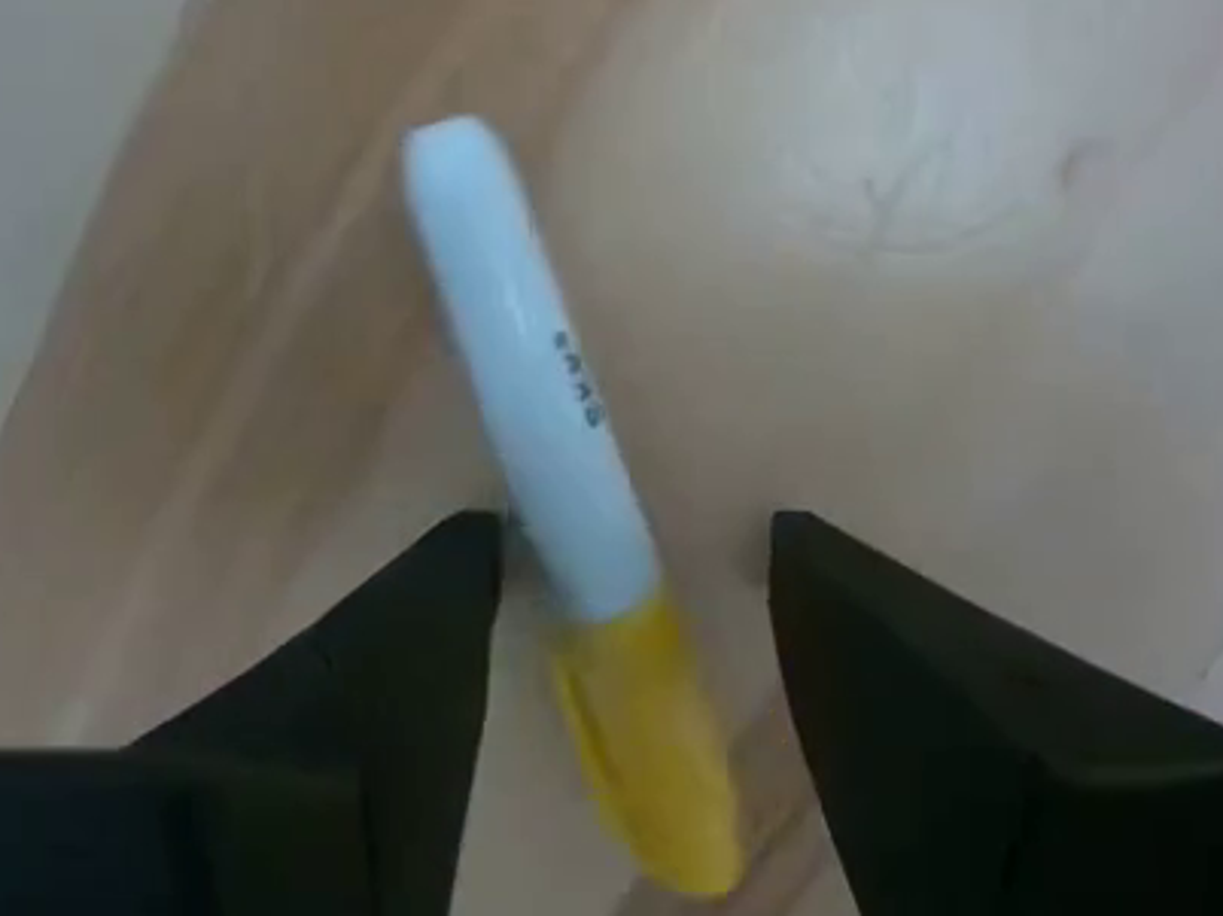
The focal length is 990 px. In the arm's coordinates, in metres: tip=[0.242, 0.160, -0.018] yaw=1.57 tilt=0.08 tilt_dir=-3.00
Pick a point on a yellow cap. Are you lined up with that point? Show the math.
Yellow cap: pixel (649, 747)
Going straight down, the gripper lands at: (630, 540)
Offset right in the picture ≈ 0.002 m
Offset up in the picture ≈ -0.016 m
Picture right, in the arm's axes = (cos(yaw), sin(yaw)) = (cos(1.57), sin(1.57)) = (0.001, 1.000)
Picture up, in the arm's axes = (-sin(yaw), cos(yaw)) = (-1.000, 0.001)
Move = offset right * picture right + offset up * picture up = 0.002 * (0.001, 1.000) + (-0.016) * (-1.000, 0.001) = (0.016, 0.002) m
Target = tip + move = (0.242, 0.160) + (0.016, 0.002) = (0.258, 0.162) m
Distance to move = sqrt(0.016^2 + 0.002^2) = 0.016 m
Lined up (within 0.02 m)? 0.016 < 0.02, so yes
